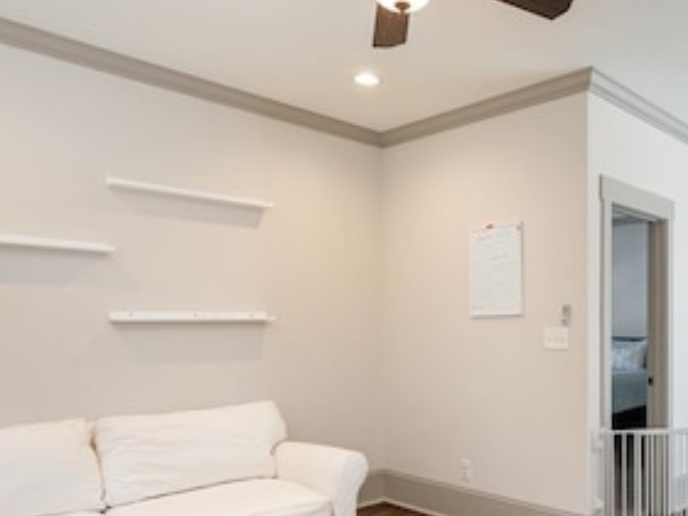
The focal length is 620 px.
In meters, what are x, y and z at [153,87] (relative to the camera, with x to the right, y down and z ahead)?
(-0.93, -0.88, 3.79)

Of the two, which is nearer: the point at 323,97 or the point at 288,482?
the point at 288,482

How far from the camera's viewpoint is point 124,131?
3.69 meters

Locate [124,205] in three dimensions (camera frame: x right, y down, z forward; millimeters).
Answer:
(-1064, -242, 3644)

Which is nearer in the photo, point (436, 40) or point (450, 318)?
point (436, 40)

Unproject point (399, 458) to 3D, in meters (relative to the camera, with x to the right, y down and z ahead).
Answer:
(0.42, 1.42, 4.31)

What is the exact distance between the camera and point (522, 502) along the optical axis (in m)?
3.41

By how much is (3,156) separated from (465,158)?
2369 mm

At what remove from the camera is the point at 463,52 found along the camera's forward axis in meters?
3.24

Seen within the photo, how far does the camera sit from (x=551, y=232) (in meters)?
3.41

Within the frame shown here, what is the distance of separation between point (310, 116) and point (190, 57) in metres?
0.88

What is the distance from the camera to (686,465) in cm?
353

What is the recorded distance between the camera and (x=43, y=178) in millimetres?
3453

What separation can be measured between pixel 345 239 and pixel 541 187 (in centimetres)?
146

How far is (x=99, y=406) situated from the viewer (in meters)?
3.45

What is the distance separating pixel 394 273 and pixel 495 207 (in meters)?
1.00

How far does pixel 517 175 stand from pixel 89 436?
2609mm

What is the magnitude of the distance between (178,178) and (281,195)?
615mm

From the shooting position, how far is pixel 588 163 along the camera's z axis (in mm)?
3280

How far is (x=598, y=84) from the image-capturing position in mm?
3324

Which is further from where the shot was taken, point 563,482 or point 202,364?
point 202,364
